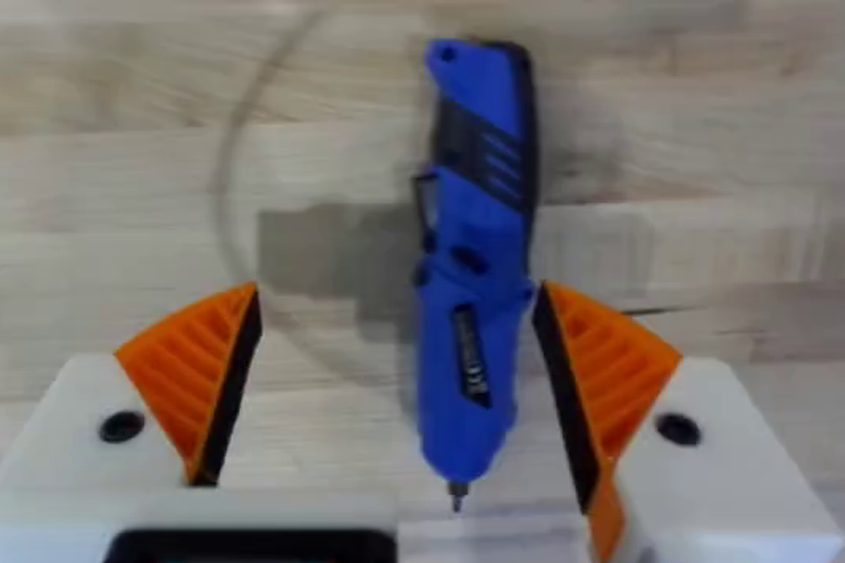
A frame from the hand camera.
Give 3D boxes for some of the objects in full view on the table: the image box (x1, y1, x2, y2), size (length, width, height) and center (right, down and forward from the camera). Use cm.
1. blue electric screwdriver: [414, 40, 539, 511]; [20.8, 4.9, 4.6]; [2.1, 0.1, 27.1] cm

